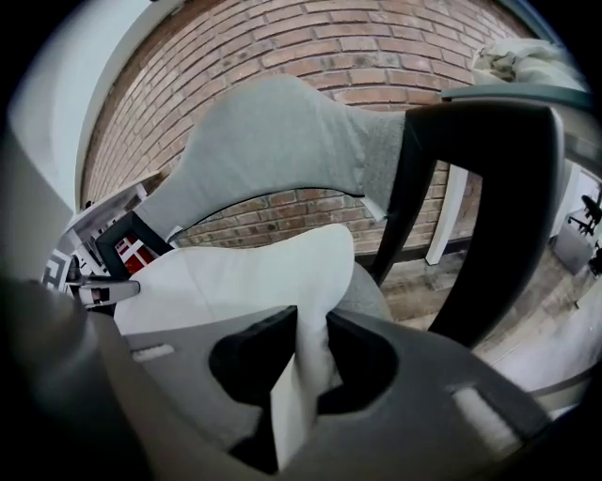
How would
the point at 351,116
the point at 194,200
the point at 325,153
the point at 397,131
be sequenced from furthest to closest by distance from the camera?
the point at 194,200
the point at 325,153
the point at 351,116
the point at 397,131

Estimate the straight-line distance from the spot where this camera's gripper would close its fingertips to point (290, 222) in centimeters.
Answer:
51.8

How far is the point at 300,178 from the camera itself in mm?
275

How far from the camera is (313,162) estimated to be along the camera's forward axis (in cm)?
24.0

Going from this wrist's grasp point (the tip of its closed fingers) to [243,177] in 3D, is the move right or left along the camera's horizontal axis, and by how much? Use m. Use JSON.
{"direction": "left", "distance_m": 0.136}

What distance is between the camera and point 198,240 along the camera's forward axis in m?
0.741

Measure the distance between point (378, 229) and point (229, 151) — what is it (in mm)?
611

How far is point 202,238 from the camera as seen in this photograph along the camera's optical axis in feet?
2.371

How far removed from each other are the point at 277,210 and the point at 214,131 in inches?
14.47

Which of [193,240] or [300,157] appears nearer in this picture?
[300,157]

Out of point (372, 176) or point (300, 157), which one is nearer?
point (372, 176)

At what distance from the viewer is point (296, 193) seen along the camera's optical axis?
524 millimetres

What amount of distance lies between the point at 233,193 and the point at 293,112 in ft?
0.728

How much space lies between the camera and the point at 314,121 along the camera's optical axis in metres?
0.198

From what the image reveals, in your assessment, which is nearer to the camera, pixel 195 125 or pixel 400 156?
pixel 400 156

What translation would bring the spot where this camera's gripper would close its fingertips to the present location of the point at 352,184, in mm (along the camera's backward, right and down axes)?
(-97, 80, -134)

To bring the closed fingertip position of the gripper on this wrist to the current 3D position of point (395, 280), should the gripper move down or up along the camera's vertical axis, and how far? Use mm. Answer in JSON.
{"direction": "down", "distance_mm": 161}

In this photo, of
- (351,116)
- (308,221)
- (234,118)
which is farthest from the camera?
(308,221)

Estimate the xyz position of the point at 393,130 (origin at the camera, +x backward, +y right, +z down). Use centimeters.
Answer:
(-9.9, 8.2, -9.8)

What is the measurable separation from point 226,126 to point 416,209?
0.381 m

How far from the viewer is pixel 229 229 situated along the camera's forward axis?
26.18 inches

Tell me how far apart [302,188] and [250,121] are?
0.605 feet

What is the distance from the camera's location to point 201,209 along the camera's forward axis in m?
0.305

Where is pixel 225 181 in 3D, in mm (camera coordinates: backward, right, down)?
(-303, -189, -134)

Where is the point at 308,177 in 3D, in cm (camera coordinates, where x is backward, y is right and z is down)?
(-26.5, 0.8, -11.8)

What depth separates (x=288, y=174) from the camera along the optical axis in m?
0.281

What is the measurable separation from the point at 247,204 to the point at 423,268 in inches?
35.90
